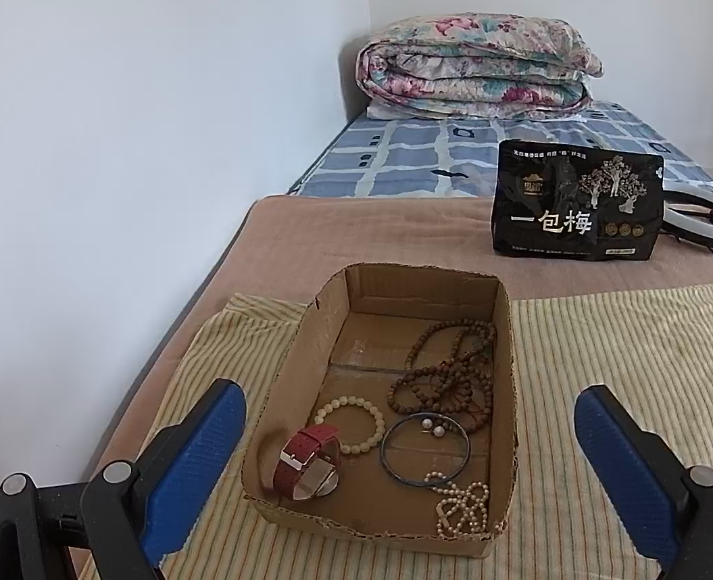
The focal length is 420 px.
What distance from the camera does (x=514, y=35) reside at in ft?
3.099

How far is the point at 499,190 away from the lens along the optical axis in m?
0.487

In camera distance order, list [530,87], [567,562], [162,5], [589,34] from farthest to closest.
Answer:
[589,34] → [530,87] → [162,5] → [567,562]

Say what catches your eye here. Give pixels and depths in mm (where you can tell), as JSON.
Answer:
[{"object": "cream bead bracelet", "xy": [353, 425]}, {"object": "red-strap watch", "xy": [306, 462], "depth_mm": 256}, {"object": "shallow cardboard box", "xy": [296, 378], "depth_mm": 339}, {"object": "brown bead necklace", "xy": [448, 378]}, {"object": "pearl strand", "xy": [461, 503]}]

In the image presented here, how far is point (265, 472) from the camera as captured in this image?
275 mm

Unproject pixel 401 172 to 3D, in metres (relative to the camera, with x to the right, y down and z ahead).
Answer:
(0.087, -0.235, 0.809)

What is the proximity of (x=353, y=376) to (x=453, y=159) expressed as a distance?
2.002 feet

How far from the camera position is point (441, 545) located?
21.0 centimetres

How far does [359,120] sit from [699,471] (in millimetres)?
1296

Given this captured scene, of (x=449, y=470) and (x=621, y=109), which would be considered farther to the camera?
(x=621, y=109)

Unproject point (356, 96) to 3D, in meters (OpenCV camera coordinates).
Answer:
(-0.012, -0.647, 1.294)

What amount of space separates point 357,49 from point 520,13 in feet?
2.206

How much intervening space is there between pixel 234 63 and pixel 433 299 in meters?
0.479

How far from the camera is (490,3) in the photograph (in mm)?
1270

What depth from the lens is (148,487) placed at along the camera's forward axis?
0.070 m

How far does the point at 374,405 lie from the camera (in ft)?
1.156

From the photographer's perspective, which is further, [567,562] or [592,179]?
[592,179]

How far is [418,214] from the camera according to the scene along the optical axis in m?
0.634
